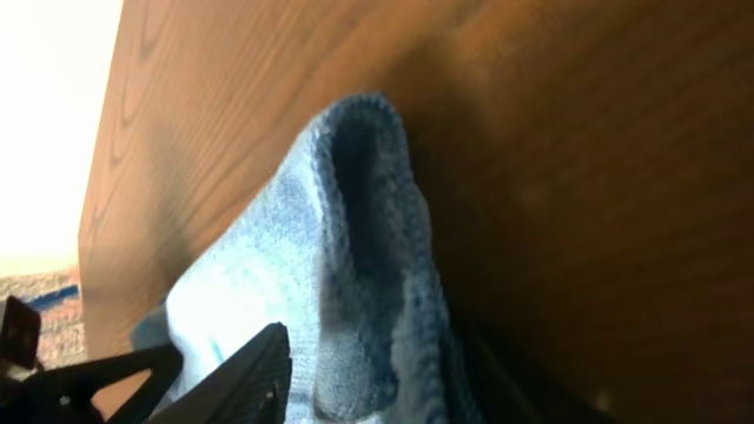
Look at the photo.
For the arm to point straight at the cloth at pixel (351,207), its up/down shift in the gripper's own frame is 3 cm up.
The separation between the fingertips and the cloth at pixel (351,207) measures 4 cm.
